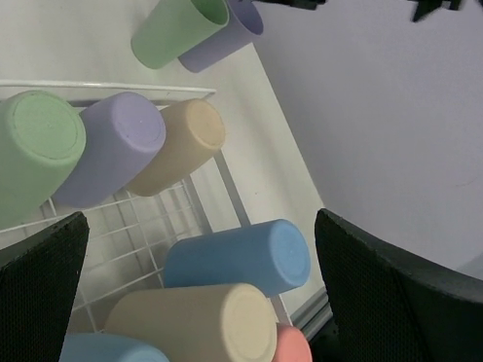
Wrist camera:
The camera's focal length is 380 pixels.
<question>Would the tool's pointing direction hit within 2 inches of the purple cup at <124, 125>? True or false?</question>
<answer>false</answer>
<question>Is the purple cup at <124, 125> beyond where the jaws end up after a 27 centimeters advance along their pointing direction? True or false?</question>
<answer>false</answer>
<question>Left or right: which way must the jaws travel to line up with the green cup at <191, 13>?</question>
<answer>left</answer>
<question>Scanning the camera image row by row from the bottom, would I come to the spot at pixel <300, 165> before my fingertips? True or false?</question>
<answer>false</answer>
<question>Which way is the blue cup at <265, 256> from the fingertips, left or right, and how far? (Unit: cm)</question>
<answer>right 5.4 centimeters</answer>
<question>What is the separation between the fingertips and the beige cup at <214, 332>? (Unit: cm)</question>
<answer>13.2 centimeters</answer>
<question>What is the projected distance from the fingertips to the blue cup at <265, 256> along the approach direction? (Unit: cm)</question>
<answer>6.6 centimeters</answer>
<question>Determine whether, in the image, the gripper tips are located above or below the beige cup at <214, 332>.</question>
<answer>above</answer>
